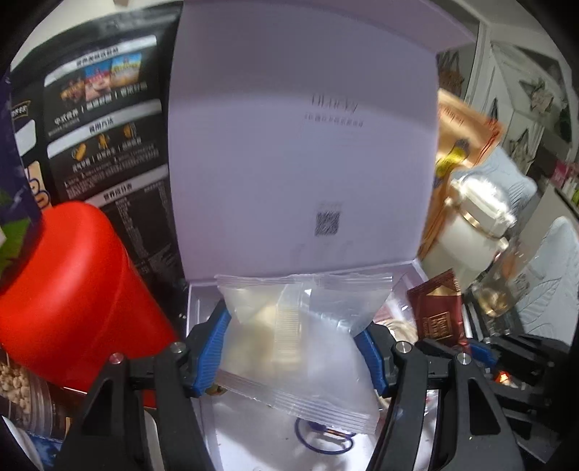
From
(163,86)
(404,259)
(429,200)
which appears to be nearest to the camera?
(163,86)

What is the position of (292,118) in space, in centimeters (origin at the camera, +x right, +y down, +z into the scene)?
(0.3, -8.3, 12.8)

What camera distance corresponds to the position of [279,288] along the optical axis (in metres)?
0.105

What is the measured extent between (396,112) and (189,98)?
0.152m

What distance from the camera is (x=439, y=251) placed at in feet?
0.697

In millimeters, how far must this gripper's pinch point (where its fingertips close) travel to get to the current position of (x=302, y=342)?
38

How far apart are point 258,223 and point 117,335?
0.114 meters

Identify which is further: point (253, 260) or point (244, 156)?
point (253, 260)

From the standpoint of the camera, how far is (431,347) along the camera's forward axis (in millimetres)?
105

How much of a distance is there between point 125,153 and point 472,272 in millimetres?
346

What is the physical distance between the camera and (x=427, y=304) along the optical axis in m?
0.127

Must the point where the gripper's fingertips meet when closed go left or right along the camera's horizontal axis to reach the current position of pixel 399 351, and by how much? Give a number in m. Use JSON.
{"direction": "right", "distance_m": 0.042}

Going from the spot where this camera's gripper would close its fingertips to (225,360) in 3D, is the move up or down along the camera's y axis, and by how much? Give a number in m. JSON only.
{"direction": "down", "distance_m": 0.022}

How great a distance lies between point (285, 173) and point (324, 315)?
9.4 centimetres

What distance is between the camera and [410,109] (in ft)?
0.457

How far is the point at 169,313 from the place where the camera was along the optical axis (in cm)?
18.7

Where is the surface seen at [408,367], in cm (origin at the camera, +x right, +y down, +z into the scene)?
(4.2, 4.2, 6.0)

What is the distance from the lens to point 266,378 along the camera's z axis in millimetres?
90

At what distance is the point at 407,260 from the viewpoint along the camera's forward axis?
0.684 ft

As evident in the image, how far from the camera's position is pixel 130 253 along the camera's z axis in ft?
0.469

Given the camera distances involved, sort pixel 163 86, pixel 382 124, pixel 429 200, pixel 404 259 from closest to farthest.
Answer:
pixel 163 86, pixel 382 124, pixel 429 200, pixel 404 259

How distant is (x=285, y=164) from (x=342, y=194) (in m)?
0.048

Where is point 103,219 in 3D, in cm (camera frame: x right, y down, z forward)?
(-9.2, -1.3, 8.1)

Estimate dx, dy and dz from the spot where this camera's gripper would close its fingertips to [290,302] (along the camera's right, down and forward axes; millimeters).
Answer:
(1, -8, -29)

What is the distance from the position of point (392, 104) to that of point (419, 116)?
3.2cm

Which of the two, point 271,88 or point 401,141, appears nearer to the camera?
point 271,88
